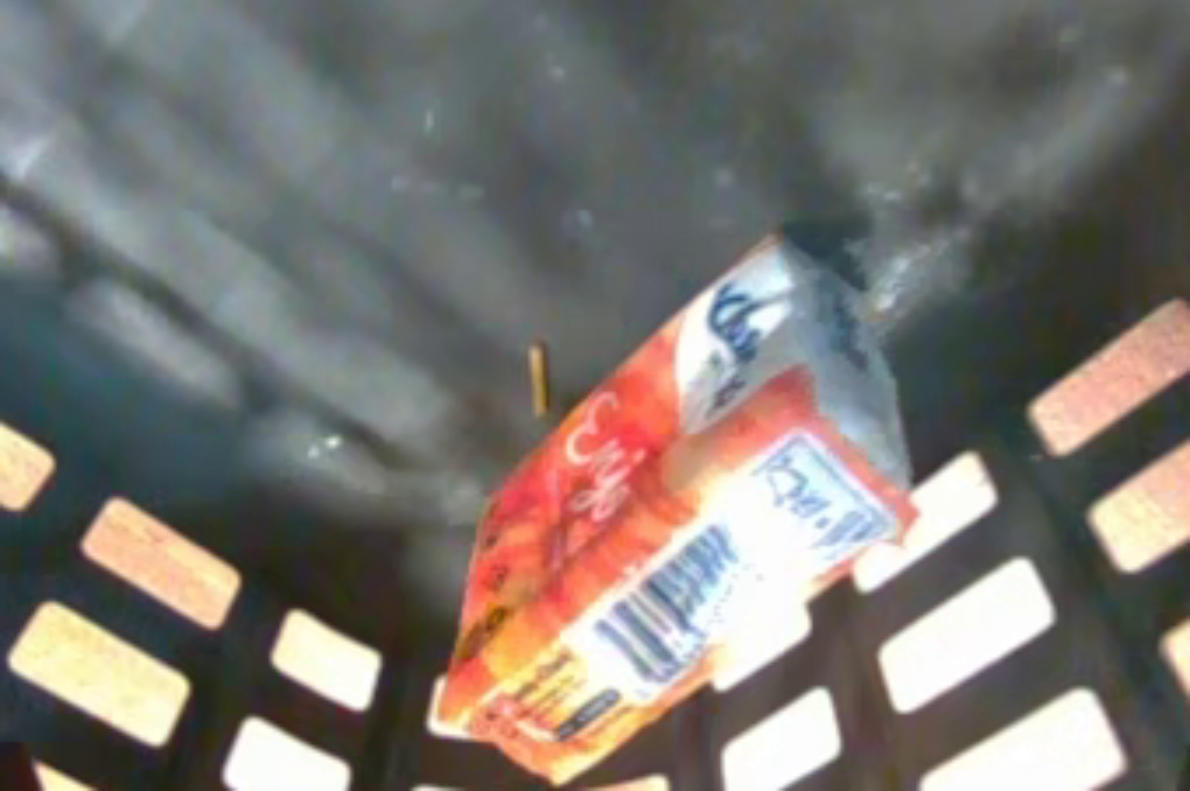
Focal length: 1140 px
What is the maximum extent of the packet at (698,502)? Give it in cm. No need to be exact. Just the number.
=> 8
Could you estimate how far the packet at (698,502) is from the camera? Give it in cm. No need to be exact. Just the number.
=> 15
